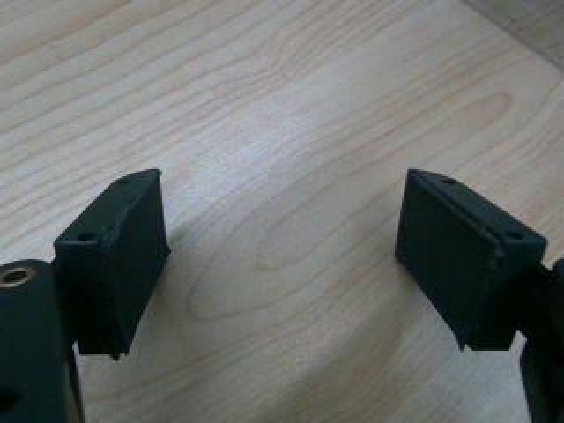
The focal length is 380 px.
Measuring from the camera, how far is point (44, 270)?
6.6 cm

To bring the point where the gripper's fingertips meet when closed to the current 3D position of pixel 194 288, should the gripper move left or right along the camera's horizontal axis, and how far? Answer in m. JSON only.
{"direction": "left", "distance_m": 0.022}

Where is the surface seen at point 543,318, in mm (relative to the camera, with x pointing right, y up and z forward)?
(45, -18, 67)

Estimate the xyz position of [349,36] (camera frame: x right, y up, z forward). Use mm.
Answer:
(25, 65, 142)

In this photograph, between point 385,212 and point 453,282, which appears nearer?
point 453,282

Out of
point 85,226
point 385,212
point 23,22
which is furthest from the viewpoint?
point 23,22

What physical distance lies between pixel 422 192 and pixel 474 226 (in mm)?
16

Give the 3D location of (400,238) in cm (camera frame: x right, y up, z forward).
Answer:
(3.2, -0.7, 10.4)

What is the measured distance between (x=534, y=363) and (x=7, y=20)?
18.8 cm

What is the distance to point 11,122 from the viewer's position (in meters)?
0.117

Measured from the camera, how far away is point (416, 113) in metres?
0.129

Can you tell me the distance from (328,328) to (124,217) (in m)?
0.057

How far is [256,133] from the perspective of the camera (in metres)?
0.121

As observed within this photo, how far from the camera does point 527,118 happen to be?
0.131m

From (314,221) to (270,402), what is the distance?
48 mm

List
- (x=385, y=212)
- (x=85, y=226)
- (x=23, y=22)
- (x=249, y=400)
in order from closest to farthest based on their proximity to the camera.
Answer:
(x=85, y=226), (x=249, y=400), (x=385, y=212), (x=23, y=22)

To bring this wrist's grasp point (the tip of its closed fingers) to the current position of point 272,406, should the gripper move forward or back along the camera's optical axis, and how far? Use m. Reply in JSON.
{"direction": "back", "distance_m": 0.019}

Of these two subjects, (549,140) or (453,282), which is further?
(549,140)

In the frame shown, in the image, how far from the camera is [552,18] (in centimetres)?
15.2

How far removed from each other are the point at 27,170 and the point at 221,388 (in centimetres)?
8.5

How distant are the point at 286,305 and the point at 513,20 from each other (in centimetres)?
14.1

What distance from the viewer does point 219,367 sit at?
0.301 feet

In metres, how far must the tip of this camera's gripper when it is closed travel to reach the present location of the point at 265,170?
0.012

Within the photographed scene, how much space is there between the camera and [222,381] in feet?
0.297

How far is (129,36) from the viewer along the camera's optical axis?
136 millimetres

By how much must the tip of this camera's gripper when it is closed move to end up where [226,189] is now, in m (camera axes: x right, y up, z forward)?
(-0.015, 0.002, 0.004)

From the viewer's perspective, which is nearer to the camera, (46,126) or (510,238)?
(510,238)
